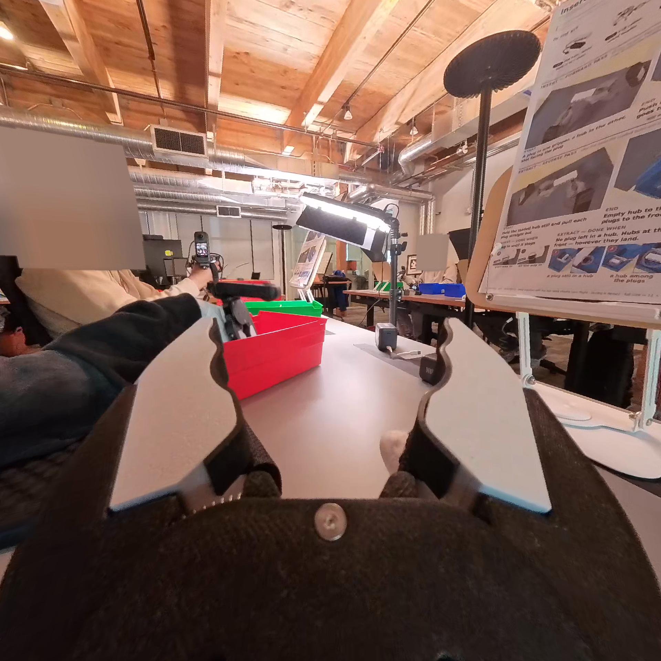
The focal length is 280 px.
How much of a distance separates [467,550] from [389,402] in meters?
0.400

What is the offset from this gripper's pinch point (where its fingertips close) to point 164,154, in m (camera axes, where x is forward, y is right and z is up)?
(3.766, -2.342, 2.470)

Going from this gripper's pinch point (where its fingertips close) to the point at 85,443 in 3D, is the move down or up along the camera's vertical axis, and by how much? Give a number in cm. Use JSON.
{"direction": "down", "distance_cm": 3.5}

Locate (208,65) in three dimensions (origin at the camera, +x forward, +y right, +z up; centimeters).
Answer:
(289.3, -127.3, 276.3)

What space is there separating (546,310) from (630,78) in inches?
11.21

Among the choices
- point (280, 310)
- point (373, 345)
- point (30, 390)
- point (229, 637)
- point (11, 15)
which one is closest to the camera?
point (229, 637)

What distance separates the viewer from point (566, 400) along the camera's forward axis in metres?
0.422

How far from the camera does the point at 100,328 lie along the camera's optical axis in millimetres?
352

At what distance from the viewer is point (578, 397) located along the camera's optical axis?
434 millimetres

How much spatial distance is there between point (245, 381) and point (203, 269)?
30.84 inches

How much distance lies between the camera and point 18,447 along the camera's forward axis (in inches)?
10.20

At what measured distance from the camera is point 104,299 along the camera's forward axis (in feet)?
2.644

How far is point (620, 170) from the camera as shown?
1.050 ft

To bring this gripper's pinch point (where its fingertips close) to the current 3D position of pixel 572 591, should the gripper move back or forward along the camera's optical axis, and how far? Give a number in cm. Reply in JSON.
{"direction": "back", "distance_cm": 9.9}

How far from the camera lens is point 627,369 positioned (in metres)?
1.502

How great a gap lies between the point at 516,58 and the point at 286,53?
311.2 centimetres

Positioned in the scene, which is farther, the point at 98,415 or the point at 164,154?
the point at 164,154

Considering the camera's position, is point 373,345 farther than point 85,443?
Yes

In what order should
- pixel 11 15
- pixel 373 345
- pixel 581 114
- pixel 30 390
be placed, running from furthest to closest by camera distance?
pixel 11 15
pixel 373 345
pixel 581 114
pixel 30 390

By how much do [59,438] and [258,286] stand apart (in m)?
0.314

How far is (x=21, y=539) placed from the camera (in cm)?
20.8

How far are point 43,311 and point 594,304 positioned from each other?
125.8 centimetres

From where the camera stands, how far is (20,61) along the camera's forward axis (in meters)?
3.205

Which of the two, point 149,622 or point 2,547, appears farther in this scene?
point 2,547

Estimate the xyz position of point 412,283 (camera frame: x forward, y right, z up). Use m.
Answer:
(3.215, 0.952, 0.545)

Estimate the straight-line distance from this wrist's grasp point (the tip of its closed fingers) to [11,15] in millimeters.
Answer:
5070

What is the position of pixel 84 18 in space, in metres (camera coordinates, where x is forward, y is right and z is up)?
(2.772, -2.455, 3.119)
